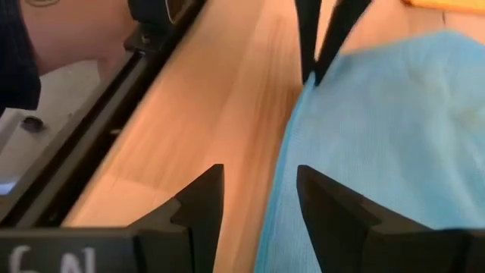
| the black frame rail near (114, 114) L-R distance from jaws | Left 3 in. |
